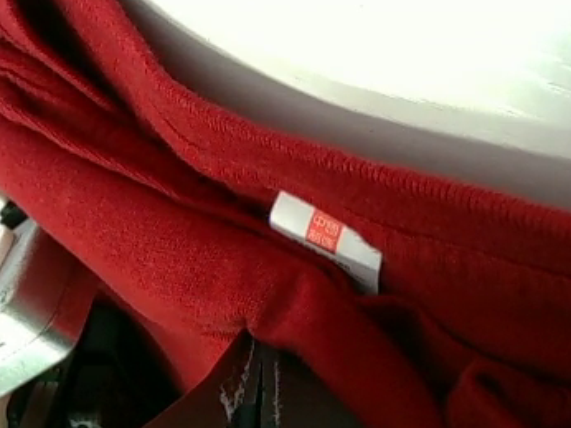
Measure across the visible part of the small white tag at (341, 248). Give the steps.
Real size ≈ 2.5 cm
Edges: (276, 203), (378, 274)
Apparent size = √((378 − 276)² + (274 − 203)²) = 124 px
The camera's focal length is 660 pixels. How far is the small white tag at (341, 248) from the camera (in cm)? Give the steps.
Distance = focal length × real size / apparent size = 660 × 2.5 / 124 = 13.3 cm
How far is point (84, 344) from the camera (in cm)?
23.6
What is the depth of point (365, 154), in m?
0.108
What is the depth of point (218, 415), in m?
0.090
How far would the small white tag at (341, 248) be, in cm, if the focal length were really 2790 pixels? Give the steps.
Distance = focal length × real size / apparent size = 2790 × 2.5 / 124 = 56.2 cm
